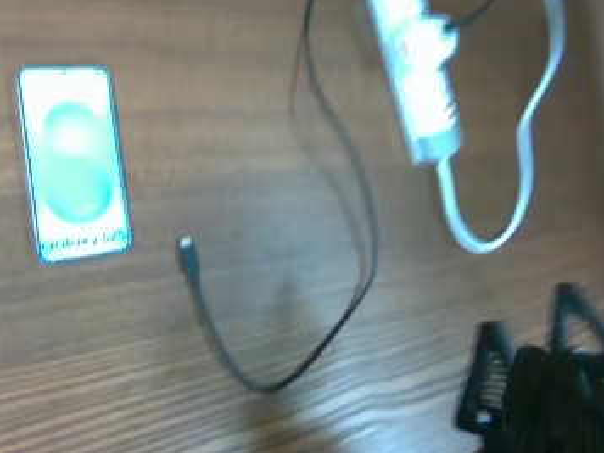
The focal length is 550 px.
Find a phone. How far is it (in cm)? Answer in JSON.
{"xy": [63, 92], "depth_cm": 42.8}
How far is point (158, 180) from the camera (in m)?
0.465
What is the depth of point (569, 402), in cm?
7.8
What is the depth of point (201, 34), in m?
0.504
